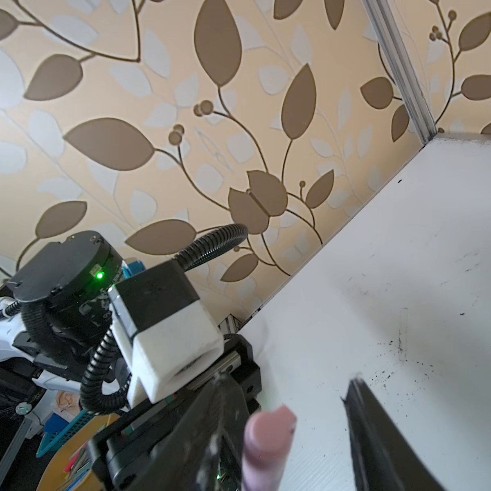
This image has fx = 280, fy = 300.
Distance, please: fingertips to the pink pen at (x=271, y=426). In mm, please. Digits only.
19

